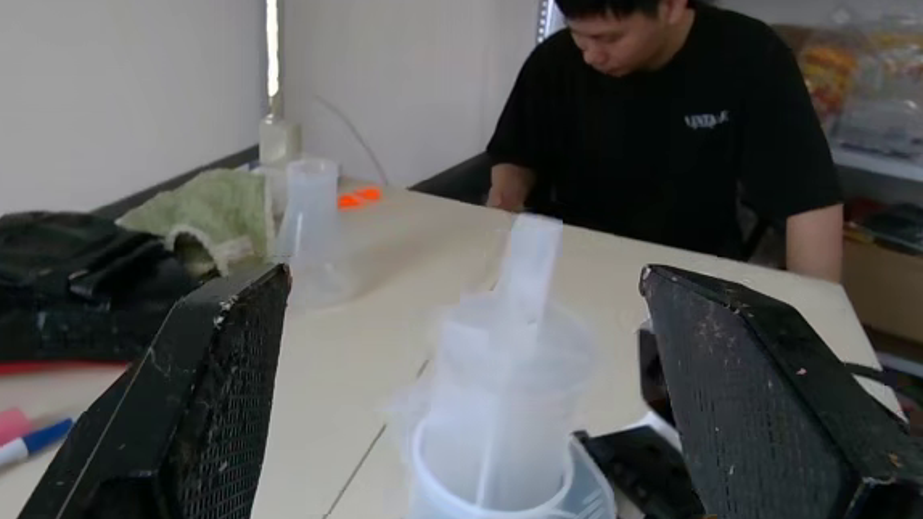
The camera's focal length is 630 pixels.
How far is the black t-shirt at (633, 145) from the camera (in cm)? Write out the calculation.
Physical size ≈ 46.6 cm
Opposite edges: (523, 166), (813, 112)
Apparent size = √((813 - 523)² + (166 - 112)²) = 295 px
Distance = focal length × physical size / apparent size = 630 × 46.6 / 295 = 99.5 cm
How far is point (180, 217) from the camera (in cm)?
62.4
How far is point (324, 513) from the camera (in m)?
0.387
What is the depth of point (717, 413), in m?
0.081
